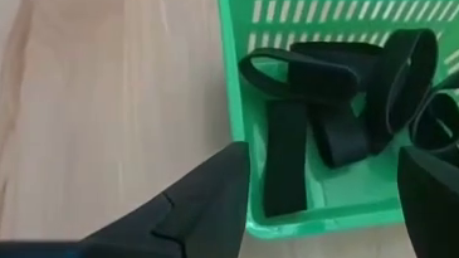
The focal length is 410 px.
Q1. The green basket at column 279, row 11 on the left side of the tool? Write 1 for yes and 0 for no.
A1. 1

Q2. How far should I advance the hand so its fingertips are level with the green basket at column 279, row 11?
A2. 10.5 centimetres

